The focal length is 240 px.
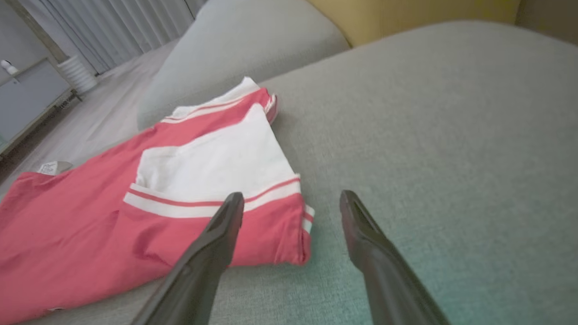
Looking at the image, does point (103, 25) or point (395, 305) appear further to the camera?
point (103, 25)

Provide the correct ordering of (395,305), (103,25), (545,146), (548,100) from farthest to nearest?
1. (103,25)
2. (548,100)
3. (545,146)
4. (395,305)

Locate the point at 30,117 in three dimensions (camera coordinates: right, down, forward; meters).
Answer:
(-2.208, -0.389, 1.964)

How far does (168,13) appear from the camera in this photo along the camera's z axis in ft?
10.287

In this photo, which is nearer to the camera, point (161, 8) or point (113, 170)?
point (113, 170)

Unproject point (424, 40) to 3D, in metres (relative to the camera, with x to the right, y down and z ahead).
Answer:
(0.169, -0.152, 0.307)

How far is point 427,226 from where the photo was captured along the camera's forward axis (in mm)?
135

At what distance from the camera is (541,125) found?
16.0 cm

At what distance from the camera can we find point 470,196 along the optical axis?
139mm

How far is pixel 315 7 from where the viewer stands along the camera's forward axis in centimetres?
78.8

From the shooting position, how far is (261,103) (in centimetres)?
27.7

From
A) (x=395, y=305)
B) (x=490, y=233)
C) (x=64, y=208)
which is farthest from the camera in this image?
(x=64, y=208)

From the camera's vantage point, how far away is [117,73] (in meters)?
2.975

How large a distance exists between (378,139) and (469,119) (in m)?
0.069

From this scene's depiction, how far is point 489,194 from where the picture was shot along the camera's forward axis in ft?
0.448

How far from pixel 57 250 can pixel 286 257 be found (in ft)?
0.734

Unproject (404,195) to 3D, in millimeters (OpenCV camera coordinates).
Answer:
(74, 21, 152)

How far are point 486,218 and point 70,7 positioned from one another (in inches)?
172.92

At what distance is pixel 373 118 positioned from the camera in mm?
215

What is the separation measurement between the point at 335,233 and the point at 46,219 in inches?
12.75

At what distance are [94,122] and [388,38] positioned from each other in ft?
7.312

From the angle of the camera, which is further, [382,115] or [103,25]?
[103,25]

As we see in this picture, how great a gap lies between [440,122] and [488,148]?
3.9cm
